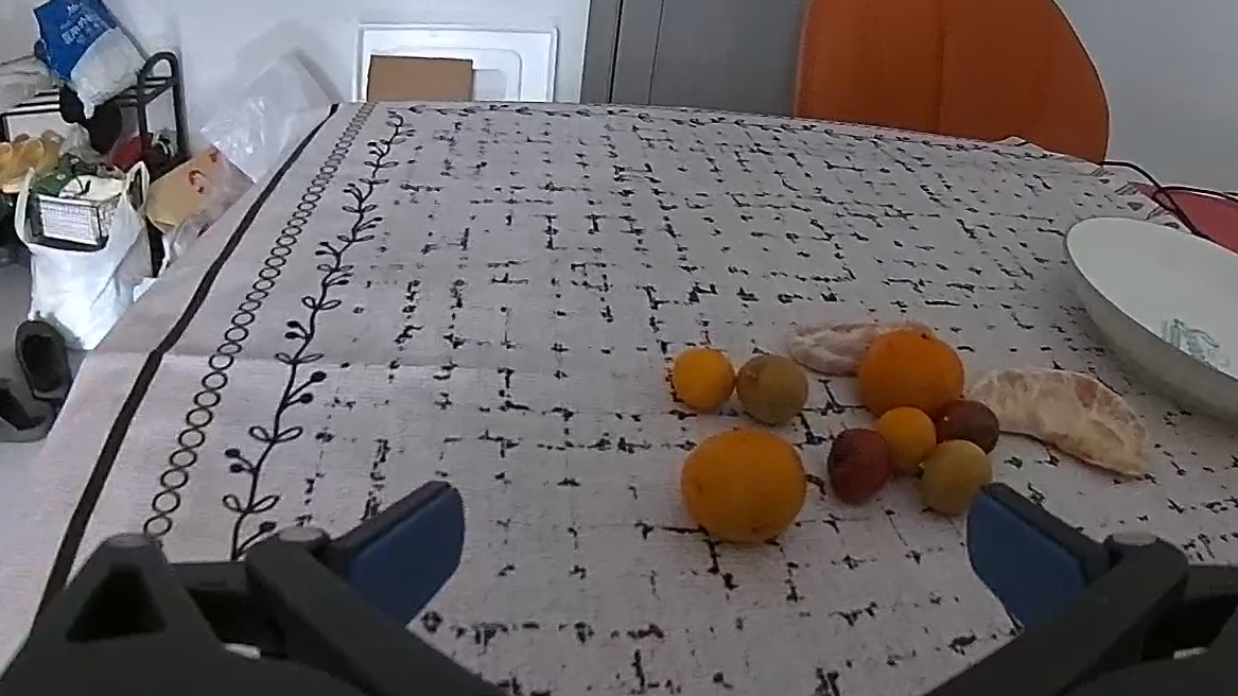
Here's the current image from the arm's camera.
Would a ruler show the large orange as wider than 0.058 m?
No

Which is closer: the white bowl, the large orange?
The large orange

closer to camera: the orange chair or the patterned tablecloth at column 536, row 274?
The patterned tablecloth

